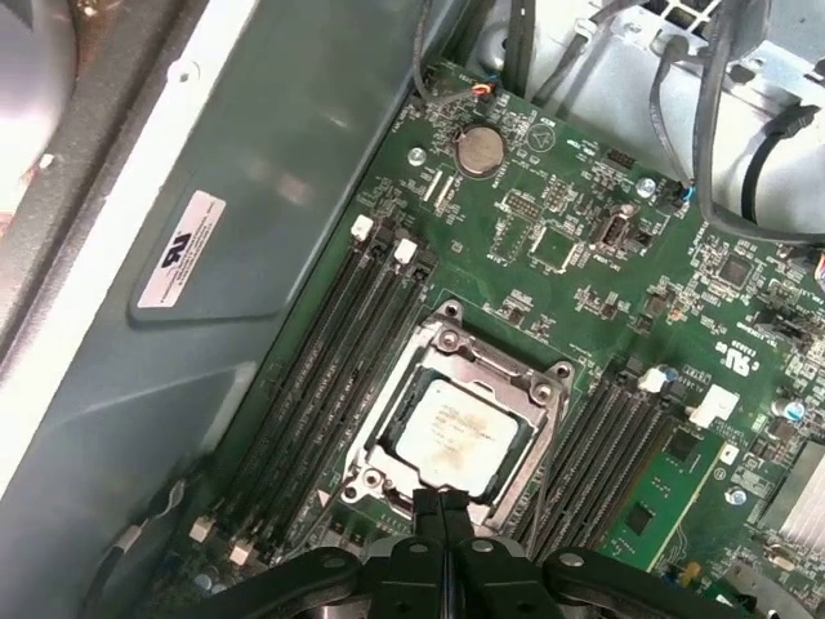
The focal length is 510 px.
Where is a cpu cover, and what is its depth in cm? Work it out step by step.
Pixel: (486, 369)
Edge pixels: (380, 391), (533, 472)
Apparent size = sqrt((533 - 380)^2 + (472 - 391)^2) = 173 px
Real size: about 7.6 cm
Distance from the camera = focal length * real size / apparent size = 510 * 7.6 / 173 = 22.4 cm
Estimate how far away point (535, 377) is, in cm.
22.0
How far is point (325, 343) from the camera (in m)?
0.23
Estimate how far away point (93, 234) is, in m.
0.08
